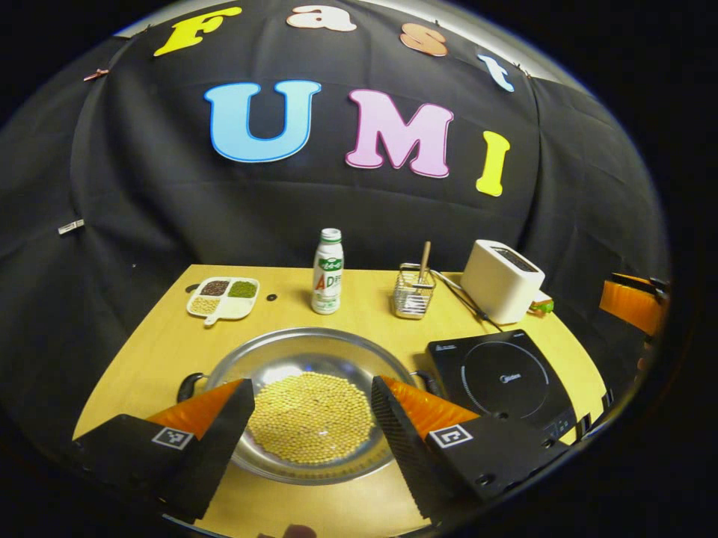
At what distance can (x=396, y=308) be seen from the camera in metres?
0.551

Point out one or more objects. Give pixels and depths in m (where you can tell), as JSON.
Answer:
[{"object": "wide steel pot", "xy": [311, 351], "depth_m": 0.372}, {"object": "stick", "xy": [425, 257], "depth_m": 0.574}, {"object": "white toaster", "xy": [500, 280], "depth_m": 0.516}, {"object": "wooden table", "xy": [154, 351], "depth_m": 0.311}, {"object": "black induction cooktop", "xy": [502, 382]}, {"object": "white bottle", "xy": [327, 273], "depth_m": 0.471}]

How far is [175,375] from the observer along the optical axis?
0.285 metres

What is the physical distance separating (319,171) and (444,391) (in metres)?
0.677

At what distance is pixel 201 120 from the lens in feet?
1.456

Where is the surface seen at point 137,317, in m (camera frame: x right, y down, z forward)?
(-0.798, 0.206, 0.582)

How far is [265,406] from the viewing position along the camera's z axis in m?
0.287

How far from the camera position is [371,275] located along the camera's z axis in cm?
71.9

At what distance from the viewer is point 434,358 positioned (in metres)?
0.364

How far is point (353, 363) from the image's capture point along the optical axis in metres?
0.374

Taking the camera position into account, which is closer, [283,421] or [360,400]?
[283,421]

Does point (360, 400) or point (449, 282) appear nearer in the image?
point (360, 400)

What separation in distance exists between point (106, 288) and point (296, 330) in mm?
765

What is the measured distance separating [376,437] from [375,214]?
67.9 centimetres

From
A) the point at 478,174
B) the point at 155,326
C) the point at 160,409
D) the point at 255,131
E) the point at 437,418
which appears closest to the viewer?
the point at 437,418

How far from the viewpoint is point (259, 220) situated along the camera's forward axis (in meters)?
0.666

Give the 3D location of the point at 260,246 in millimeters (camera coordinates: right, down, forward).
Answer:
(-308, -81, 706)

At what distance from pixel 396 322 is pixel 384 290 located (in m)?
0.142
